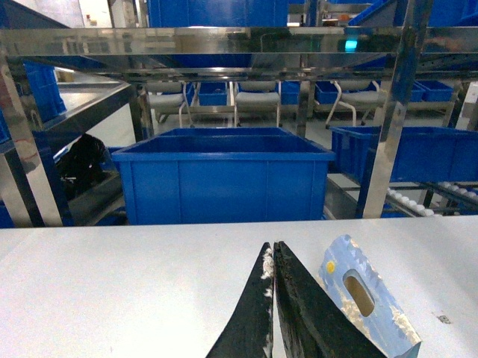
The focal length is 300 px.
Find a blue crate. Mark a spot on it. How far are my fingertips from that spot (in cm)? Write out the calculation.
Where the fingertips would meet: pixel (272, 251), depth ≈ 10.0 cm
Blue crate: pixel (181, 179), depth ≈ 64.1 cm
Ahead = object depth - fingertip depth = 64.1 - 10.0 = 54.1 cm
Right of the fingertips ≈ -14.6 cm
Down from the fingertips ≈ -3.2 cm
Total distance = sqrt(ahead^2 + right^2 + down^2) = sqrt(54.1^2 + (-14.6)^2 + (-3.2)^2) = 56.1 cm
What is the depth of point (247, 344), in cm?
6.1
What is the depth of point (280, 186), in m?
0.655
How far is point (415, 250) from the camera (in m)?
0.530
